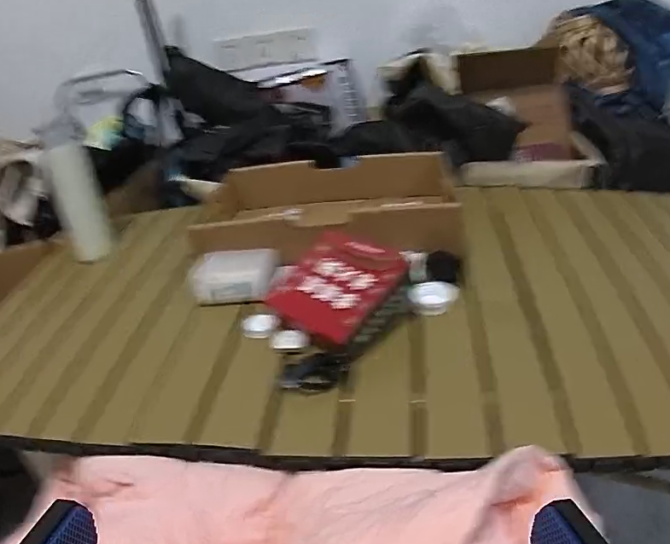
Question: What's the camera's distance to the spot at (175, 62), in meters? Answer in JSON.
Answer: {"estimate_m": 1.026}

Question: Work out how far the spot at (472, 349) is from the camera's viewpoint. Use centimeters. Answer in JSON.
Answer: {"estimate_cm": 45.6}

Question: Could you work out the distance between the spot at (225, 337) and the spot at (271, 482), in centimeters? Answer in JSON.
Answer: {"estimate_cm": 18.6}

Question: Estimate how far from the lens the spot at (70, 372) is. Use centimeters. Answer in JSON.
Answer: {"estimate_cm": 49.4}

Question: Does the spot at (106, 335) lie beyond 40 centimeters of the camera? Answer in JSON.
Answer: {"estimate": true}

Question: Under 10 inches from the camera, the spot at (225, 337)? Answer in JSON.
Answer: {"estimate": false}

